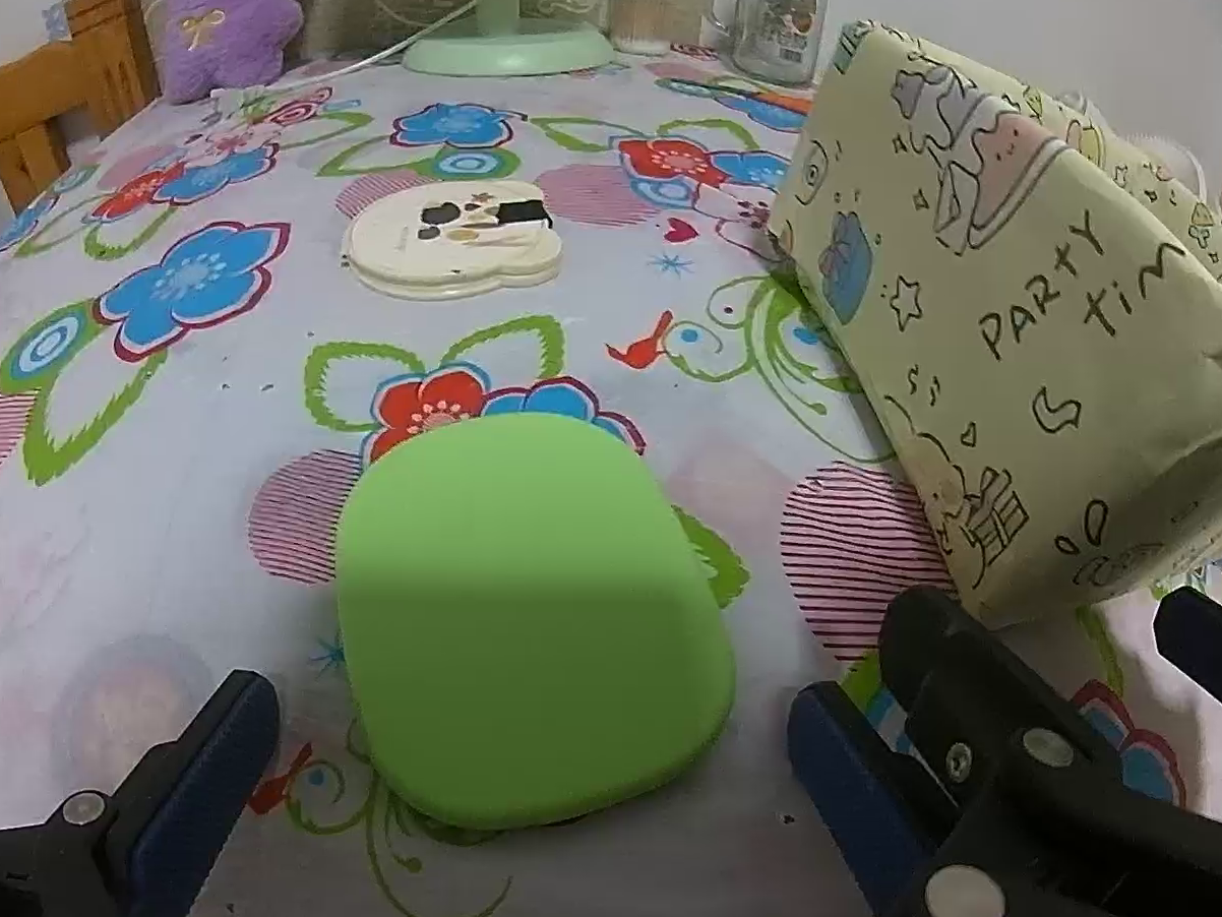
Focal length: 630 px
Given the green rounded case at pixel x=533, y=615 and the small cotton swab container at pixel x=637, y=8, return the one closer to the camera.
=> the green rounded case
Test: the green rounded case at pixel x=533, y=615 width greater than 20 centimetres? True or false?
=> false
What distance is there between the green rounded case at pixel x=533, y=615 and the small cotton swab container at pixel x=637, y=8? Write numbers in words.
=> fifty-four centimetres
